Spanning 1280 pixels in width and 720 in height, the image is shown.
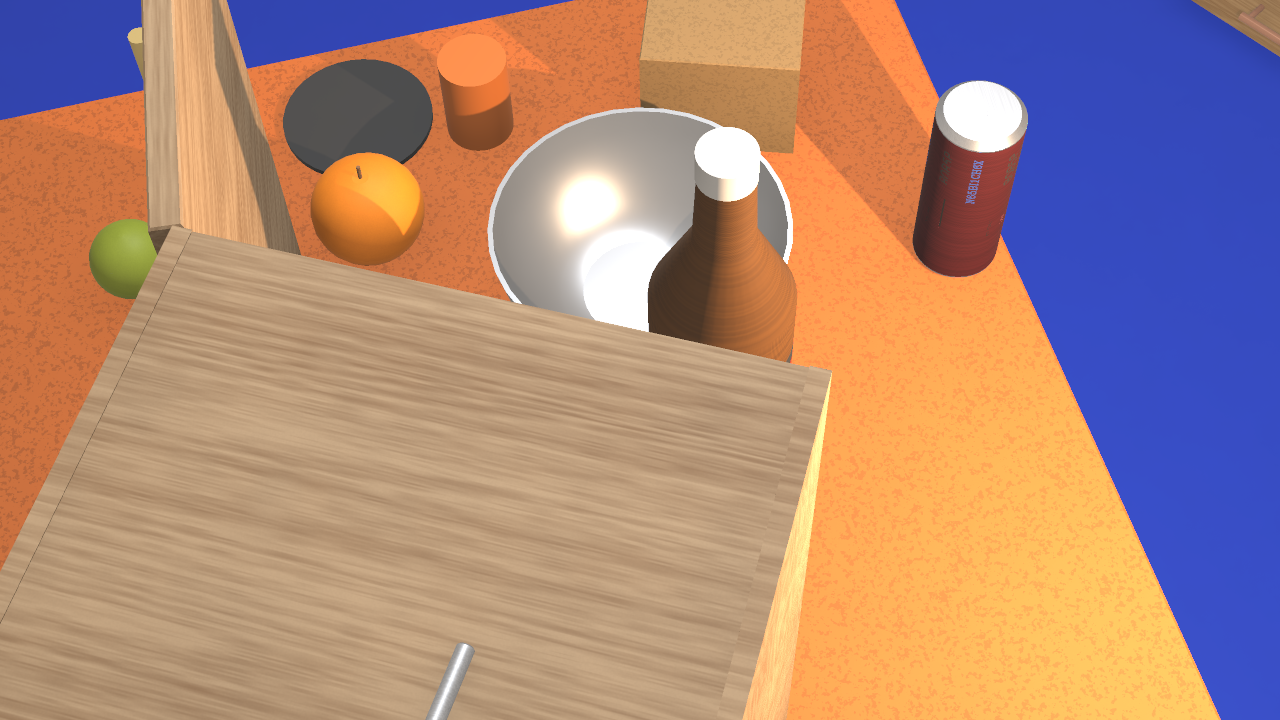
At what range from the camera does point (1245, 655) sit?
1959mm

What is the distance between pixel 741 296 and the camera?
919mm

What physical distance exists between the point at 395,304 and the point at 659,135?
1.595 feet

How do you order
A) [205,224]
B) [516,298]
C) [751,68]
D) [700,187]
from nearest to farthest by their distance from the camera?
1. [205,224]
2. [700,187]
3. [516,298]
4. [751,68]

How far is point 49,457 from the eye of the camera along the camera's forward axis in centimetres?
112.9

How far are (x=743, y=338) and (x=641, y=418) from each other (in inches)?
9.68

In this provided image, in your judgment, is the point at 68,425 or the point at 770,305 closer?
the point at 770,305

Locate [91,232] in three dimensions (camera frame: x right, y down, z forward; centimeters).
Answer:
(-35.3, -8.2, 121.7)

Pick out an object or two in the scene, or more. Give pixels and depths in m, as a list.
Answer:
- cylinder [475, 91]: 1.196 m
- ball [122, 257]: 1.149 m

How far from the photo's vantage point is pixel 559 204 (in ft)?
3.89

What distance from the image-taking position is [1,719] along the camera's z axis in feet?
2.09

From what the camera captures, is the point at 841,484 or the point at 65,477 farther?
the point at 841,484

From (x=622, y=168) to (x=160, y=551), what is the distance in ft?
1.91

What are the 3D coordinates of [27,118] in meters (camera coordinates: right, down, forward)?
(-0.411, -0.162, 1.268)

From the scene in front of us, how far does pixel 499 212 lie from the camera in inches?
44.86

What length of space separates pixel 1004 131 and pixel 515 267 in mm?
302

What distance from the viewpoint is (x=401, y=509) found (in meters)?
0.68

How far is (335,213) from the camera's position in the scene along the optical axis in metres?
1.15
